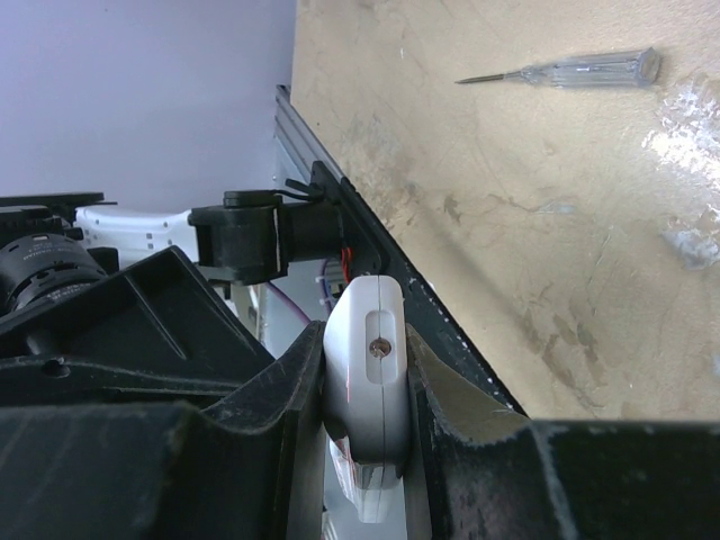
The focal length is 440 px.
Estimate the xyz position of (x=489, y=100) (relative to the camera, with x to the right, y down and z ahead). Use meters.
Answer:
(0.073, -0.106, 0.264)

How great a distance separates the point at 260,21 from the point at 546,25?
46.9 cm

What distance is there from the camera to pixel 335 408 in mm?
101

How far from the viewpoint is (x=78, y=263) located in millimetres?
243

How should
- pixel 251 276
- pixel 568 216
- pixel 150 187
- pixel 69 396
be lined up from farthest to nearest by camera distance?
pixel 150 187 → pixel 251 276 → pixel 568 216 → pixel 69 396

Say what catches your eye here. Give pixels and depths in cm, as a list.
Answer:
- long thin grey stick [563,70]: 21.4 cm

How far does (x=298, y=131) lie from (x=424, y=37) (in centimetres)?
31.2

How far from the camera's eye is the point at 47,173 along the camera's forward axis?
0.59 m

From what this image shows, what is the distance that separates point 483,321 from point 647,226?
0.13m

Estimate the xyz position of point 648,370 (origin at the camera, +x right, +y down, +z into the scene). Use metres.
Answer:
(0.125, 0.042, 0.196)

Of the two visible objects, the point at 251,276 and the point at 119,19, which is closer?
the point at 251,276

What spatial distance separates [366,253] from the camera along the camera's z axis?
1.398 feet

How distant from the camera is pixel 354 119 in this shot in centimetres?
43.8

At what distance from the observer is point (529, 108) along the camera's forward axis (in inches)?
9.35

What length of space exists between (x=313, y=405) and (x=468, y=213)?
228mm

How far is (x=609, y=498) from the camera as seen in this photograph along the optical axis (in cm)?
3.0

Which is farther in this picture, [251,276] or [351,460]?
[251,276]

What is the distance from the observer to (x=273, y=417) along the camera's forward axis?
0.07 m
